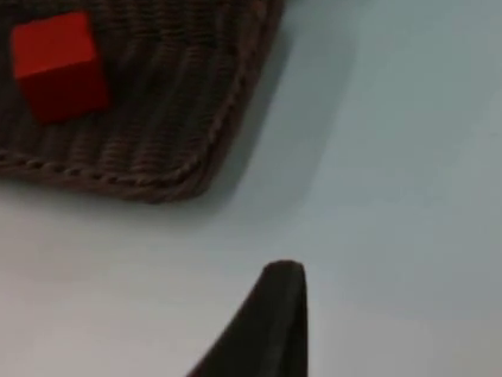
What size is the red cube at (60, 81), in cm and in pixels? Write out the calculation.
True span ≈ 6.8 cm
Endpoints: (44, 19), (70, 117)
Span in pixels = √((70 - 44)² + (117 - 19)²) = 101 px
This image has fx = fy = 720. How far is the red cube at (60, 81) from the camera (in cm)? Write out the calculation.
Depth = focal length · true span / span in pixels = 720 · 6.8 / 101 = 48.5 cm
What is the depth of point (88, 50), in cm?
47.5
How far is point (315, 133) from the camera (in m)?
0.502
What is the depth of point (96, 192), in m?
0.413
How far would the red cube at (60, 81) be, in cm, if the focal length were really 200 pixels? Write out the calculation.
Depth = focal length · true span / span in pixels = 200 · 6.8 / 101 = 13.5 cm
